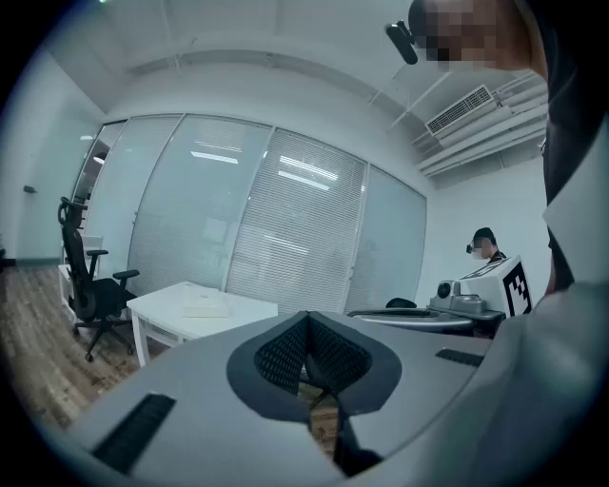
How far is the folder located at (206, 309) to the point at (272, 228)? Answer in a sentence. The distance separating the folder located at (206, 309) and the point at (272, 228) is roughly 30.2 in.
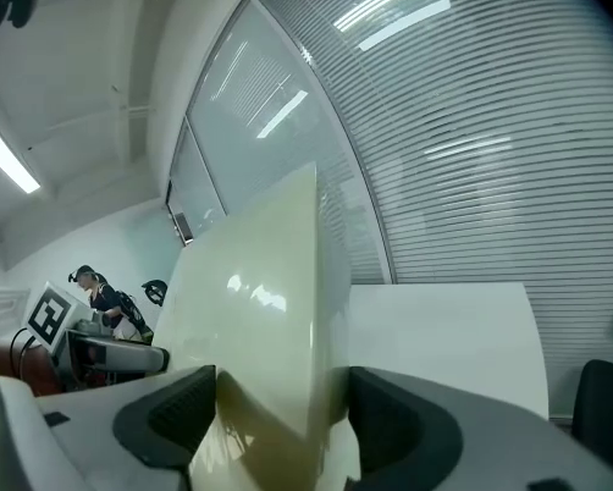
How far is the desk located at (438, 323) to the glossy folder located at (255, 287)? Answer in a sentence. The distance separating the desk located at (438, 323) and the glossy folder located at (255, 287) is roughly 18.7 in.
